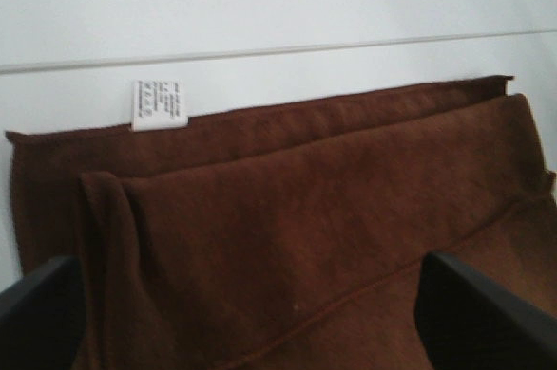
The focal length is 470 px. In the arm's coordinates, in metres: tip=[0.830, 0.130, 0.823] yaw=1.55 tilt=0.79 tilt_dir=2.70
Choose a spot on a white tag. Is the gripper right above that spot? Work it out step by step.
White tag: at (159, 104)
Spot straight below the gripper: (160, 304)
Error right in the picture: about -0.007 m
Error up in the picture: about 0.099 m
Picture right, in the arm's axes = (cos(yaw), sin(yaw)) = (cos(1.55), sin(1.55)) = (0.021, 1.000)
Picture up, in the arm's axes = (-sin(yaw), cos(yaw)) = (-1.000, 0.021)
Move = error right * picture right + error up * picture up = -0.007 * (0.021, 1.000) + 0.099 * (-1.000, 0.021) = (-0.099, -0.005) m
Goal = tip + move = (0.830, 0.130) + (-0.099, -0.005) = (0.731, 0.125) m
Length of the move = sqrt((-0.099)^2 + (-0.005)^2) = 0.099 m
Lined up (within 0.02 m)? 0.099 >= 0.02, so no
